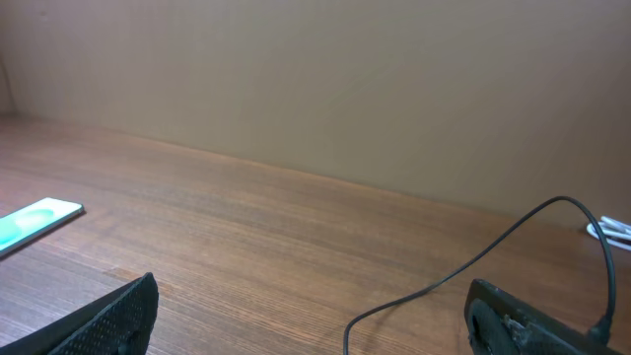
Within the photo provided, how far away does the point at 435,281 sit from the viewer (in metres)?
0.390

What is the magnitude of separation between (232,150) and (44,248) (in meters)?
0.382

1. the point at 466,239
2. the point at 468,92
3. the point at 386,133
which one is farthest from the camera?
the point at 386,133

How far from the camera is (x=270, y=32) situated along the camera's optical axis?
58.1 cm

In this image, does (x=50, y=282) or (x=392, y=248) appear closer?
(x=50, y=282)

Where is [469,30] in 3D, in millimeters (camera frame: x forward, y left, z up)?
(491, -243, 227)

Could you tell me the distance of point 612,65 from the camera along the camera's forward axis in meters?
0.459

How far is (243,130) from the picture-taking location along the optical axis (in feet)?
2.212

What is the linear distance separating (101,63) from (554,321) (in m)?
0.883

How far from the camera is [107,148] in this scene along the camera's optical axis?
2.188ft

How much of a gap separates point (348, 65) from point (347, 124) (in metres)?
0.106

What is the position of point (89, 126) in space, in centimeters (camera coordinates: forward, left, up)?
(78.6, 55.4, 12.4)

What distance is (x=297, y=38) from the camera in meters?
0.572

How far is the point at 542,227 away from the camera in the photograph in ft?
1.778

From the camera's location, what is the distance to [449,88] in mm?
532

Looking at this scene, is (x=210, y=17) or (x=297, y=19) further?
(x=210, y=17)

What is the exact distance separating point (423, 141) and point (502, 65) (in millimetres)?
168
